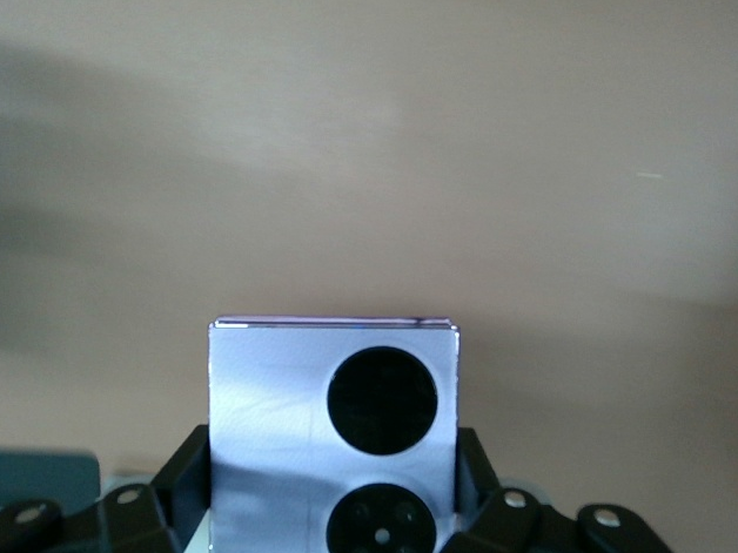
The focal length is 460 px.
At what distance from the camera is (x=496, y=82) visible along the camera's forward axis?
33.1 cm

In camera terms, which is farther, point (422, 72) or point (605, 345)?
point (605, 345)

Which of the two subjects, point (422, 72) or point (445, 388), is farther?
point (422, 72)

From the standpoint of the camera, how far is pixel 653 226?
34.4 cm

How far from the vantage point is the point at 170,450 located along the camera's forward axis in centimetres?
36.5

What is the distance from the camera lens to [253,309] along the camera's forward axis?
13.81 inches

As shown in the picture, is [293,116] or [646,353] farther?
[646,353]

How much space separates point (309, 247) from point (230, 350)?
0.699 ft

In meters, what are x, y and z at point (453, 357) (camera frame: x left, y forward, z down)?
(-0.025, 0.137, 0.024)

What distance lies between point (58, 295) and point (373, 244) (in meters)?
0.247

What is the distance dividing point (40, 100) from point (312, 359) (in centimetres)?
33.5

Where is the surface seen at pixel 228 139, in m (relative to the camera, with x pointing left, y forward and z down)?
(0.103, 0.335, -0.101)

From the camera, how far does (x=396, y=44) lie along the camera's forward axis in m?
0.327

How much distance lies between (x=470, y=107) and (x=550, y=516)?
0.954ft

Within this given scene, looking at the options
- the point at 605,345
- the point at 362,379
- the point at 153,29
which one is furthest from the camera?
the point at 605,345

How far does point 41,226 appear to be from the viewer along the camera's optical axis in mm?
343

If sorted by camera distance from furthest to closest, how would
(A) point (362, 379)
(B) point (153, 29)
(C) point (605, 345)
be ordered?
(C) point (605, 345) > (B) point (153, 29) > (A) point (362, 379)

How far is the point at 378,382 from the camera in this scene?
0.136 metres

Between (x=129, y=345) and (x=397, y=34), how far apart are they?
31.1 cm

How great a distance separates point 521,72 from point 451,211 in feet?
0.369

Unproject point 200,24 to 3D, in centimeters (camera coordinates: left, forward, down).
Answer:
(12.1, 32.5, -18.2)

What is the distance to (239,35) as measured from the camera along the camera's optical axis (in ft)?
1.071

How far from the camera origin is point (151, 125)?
334mm
